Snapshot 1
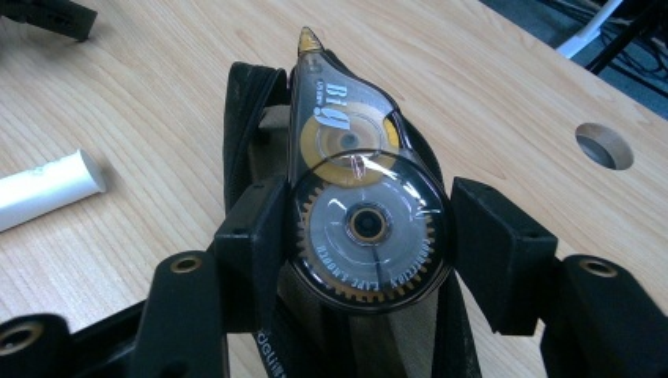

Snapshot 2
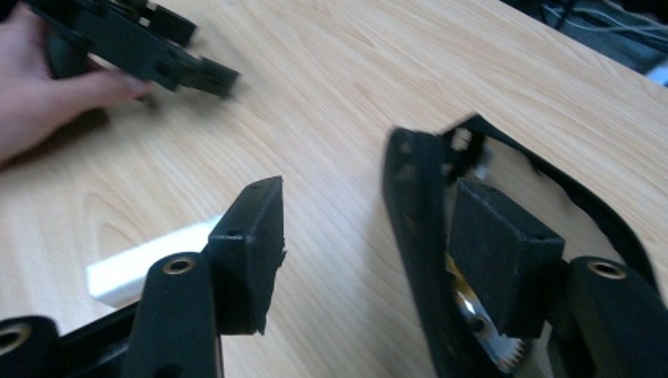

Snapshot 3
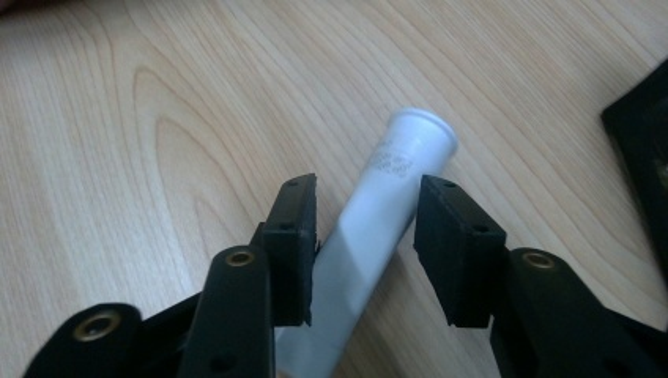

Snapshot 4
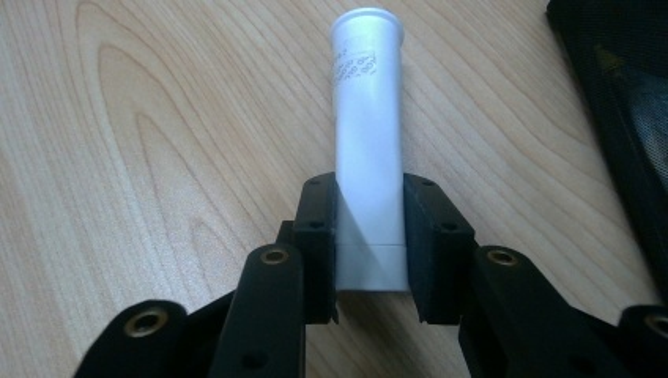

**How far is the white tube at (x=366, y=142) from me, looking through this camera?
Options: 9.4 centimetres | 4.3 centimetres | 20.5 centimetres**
9.4 centimetres

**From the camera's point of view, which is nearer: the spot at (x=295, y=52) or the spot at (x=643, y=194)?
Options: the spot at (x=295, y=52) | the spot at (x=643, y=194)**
the spot at (x=643, y=194)

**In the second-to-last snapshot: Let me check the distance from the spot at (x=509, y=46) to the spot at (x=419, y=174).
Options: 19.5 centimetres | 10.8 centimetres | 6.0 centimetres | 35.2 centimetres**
10.8 centimetres

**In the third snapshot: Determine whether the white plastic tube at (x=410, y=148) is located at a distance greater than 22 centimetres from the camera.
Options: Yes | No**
No

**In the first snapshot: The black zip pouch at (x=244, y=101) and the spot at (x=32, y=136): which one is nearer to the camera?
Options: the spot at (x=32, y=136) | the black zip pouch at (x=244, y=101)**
the black zip pouch at (x=244, y=101)

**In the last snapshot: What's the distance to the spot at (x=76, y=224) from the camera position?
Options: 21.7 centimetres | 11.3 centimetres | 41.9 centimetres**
11.3 centimetres

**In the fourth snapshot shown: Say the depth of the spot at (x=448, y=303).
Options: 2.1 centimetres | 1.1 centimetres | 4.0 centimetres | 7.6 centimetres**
7.6 centimetres

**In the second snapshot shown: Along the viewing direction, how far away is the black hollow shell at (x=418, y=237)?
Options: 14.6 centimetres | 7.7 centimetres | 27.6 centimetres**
14.6 centimetres

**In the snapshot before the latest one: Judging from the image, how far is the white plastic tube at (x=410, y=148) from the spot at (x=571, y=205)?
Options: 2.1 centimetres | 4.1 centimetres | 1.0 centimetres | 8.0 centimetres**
8.0 centimetres

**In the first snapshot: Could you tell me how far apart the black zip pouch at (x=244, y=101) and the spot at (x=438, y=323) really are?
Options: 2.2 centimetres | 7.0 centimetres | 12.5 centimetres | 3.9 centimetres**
12.5 centimetres

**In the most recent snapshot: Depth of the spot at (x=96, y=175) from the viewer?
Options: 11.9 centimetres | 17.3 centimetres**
11.9 centimetres

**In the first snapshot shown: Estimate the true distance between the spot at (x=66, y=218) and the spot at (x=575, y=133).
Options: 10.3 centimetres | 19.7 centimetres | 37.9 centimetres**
37.9 centimetres

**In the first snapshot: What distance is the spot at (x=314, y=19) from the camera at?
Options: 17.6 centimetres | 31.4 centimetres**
31.4 centimetres

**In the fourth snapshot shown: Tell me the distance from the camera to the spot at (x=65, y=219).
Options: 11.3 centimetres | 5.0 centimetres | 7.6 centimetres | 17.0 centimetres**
11.3 centimetres

